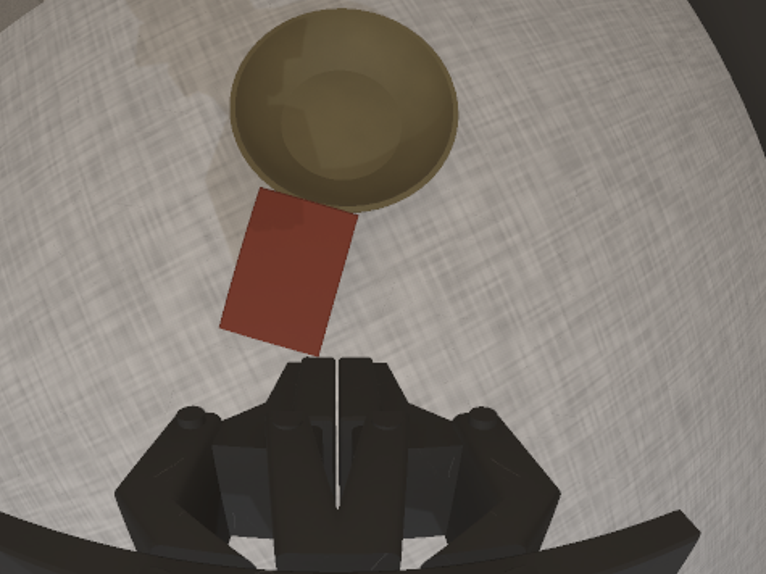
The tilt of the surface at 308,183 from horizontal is 44°.
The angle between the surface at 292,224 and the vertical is 90°.
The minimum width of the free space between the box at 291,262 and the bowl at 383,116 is 8 millimetres.
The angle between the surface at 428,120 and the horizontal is 51°.
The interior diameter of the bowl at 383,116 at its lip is 122 millimetres.
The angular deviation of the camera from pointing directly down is 10°.
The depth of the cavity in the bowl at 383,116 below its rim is 34 millimetres.
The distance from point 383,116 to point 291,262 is 143 millimetres.
